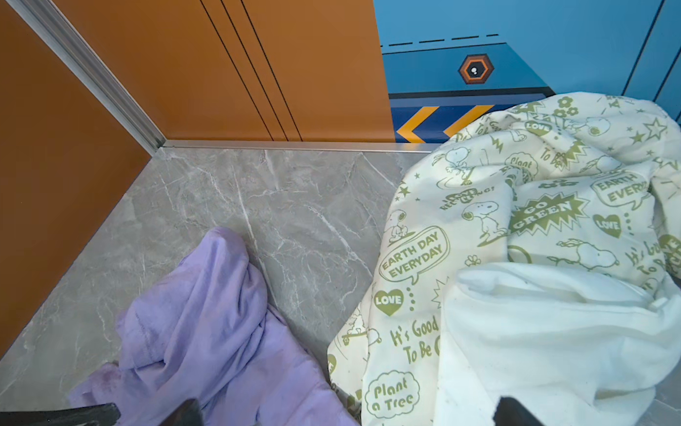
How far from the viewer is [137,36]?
0.627 m

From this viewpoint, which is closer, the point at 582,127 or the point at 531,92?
the point at 582,127

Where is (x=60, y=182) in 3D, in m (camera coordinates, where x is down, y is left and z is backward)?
(-0.056, 0.566, -0.685)

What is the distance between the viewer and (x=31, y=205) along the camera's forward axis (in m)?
0.646

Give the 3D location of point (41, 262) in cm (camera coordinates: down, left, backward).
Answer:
(9.3, 59.2, -66.6)

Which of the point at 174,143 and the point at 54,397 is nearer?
the point at 54,397

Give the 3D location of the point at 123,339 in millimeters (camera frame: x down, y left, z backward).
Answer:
(164, 297, -454)

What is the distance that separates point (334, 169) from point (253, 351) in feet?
1.037

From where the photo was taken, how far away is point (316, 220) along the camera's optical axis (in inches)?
21.31

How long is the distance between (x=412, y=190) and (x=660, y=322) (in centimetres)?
25.1

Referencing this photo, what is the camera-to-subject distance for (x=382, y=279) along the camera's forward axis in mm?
331

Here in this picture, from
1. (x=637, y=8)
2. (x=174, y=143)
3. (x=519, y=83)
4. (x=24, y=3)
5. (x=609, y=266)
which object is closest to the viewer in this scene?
(x=609, y=266)

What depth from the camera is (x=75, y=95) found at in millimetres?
699

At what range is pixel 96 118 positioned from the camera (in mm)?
738

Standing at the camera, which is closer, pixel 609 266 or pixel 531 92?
pixel 609 266

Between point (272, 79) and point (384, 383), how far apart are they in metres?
0.514

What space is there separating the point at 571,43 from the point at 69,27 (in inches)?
33.51

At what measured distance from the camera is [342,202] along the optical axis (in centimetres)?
54.7

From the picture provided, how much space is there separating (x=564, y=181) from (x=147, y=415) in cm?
53.7

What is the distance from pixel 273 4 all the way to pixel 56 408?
0.635 metres

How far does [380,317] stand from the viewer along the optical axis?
1.007 feet

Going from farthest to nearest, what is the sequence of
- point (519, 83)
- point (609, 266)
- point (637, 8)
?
point (519, 83)
point (637, 8)
point (609, 266)

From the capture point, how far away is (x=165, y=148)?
79.7cm
